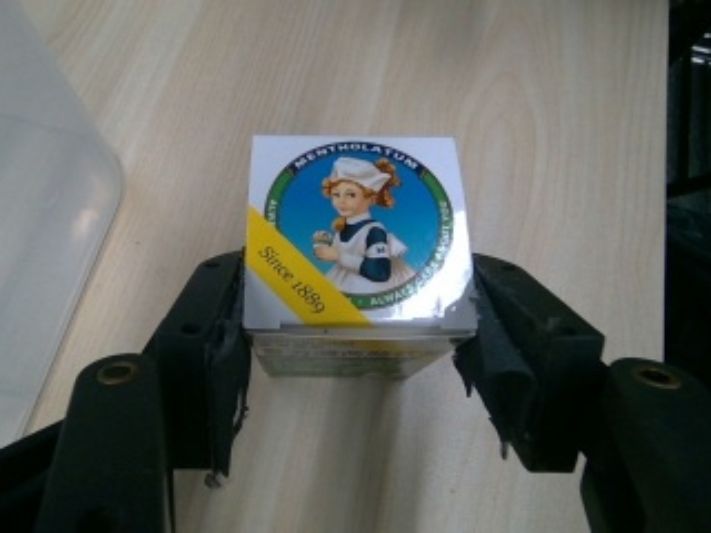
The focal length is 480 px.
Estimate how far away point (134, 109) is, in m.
0.183
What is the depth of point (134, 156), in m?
0.177
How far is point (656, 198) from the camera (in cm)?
17.5
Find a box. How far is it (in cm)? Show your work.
Pixel: (361, 309)
Edge pixels: (245, 254), (469, 258)
Size in the image = sqrt((469 - 245)^2 + (258 - 254)^2) = 224 px
True size ≈ 3.9 cm
Depth = focal length * true size / size in the image = 480 * 3.9 / 224 = 8.4 cm
